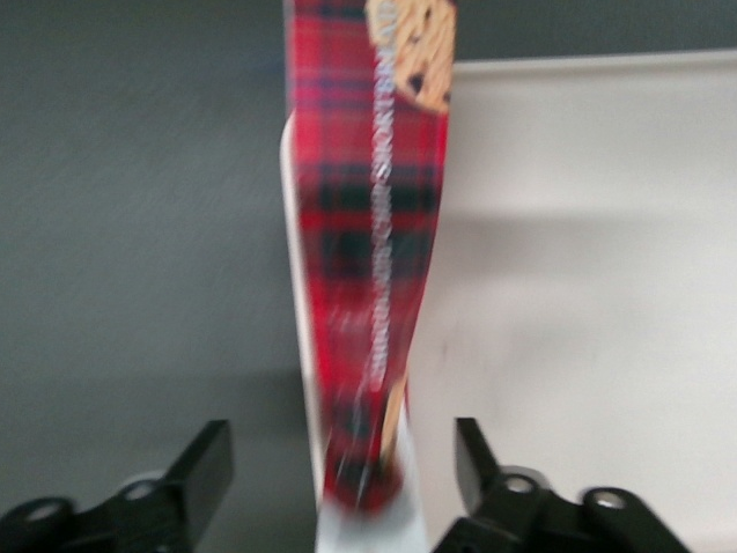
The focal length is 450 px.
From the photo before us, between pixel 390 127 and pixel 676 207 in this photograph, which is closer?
pixel 390 127

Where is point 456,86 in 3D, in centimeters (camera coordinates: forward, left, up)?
(20.8, -4.1, 8.8)

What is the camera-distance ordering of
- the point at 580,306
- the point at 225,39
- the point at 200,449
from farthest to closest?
the point at 580,306, the point at 225,39, the point at 200,449

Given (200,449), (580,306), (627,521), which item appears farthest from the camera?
(580,306)

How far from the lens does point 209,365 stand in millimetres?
220

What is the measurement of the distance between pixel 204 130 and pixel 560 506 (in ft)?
0.643

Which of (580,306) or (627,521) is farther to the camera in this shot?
(580,306)

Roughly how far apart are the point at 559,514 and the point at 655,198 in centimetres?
18.4

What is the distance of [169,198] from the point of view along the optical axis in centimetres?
20.6

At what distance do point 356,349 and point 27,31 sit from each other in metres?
0.201

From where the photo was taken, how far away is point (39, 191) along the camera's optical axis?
20.1 cm

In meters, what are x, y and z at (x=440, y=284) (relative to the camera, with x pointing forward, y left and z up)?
(0.221, -0.035, -0.004)

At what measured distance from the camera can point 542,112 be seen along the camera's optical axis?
21.3 centimetres

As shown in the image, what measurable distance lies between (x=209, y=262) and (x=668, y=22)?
0.804 feet

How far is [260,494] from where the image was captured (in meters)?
0.233

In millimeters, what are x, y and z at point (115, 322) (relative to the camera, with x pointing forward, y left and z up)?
(213, 120, -22)

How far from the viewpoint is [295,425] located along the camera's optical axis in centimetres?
22.8

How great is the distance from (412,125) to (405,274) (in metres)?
0.034

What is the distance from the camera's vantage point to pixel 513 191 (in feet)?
0.712

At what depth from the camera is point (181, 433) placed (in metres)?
0.224

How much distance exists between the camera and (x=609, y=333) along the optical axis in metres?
0.233

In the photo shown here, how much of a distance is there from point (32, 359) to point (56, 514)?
0.146 metres

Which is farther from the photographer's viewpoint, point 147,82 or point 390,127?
point 147,82
